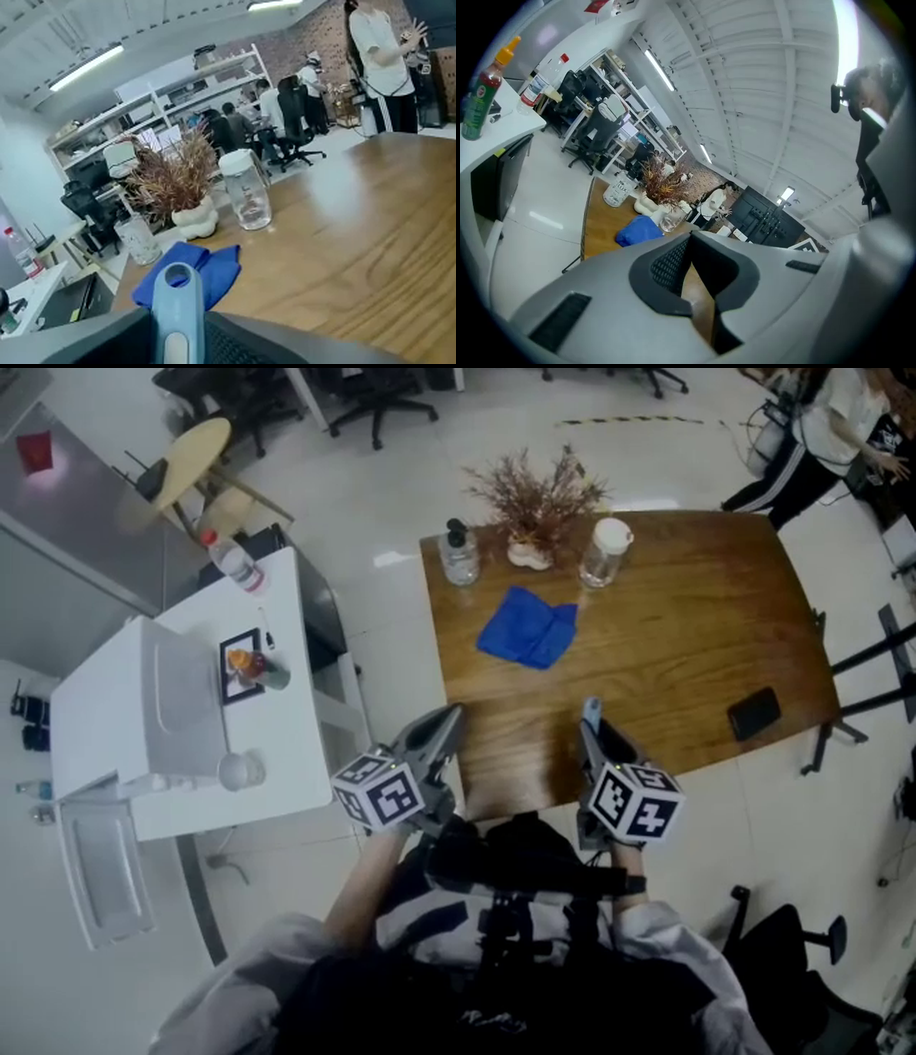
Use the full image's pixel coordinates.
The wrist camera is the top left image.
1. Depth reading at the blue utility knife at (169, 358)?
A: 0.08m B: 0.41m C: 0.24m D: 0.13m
A
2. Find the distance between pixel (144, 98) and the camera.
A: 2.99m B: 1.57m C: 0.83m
A
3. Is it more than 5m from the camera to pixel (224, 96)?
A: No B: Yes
A
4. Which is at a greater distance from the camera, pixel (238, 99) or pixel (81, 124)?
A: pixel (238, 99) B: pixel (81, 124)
A
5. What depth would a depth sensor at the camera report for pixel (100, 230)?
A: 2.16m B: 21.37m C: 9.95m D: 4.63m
A
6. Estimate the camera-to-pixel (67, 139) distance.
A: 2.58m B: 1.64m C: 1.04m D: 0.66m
A
